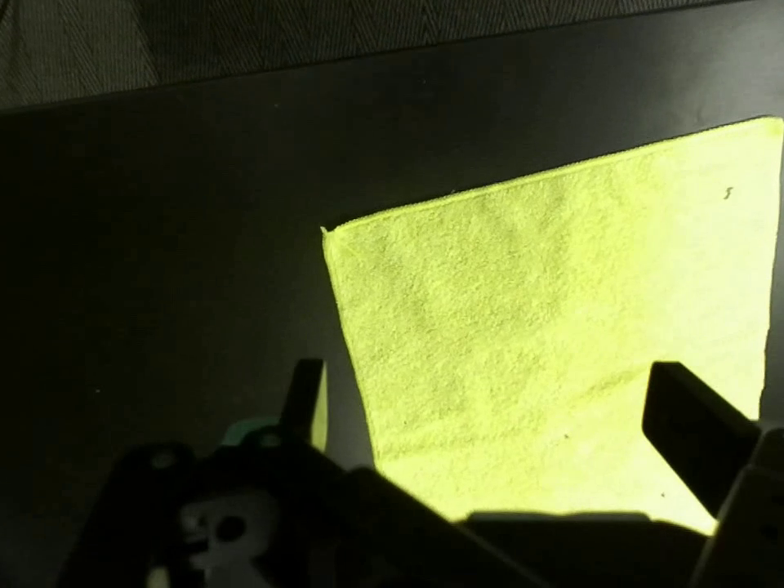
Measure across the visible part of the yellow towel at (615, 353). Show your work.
True size ≈ 31.6 cm
Edges: (367, 414), (768, 316)
Size in the image = √((768 − 367)² + (414 − 316)²) = 413 px
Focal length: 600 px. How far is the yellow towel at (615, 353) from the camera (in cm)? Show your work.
Depth = focal length × true size ÷ size in the image = 600 × 31.6 ÷ 413 = 45.9 cm
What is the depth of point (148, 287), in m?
0.455
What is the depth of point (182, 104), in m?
0.398
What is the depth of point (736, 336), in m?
0.457
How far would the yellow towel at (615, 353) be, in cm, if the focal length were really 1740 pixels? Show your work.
Depth = focal length × true size ÷ size in the image = 1740 × 31.6 ÷ 413 = 133.1 cm
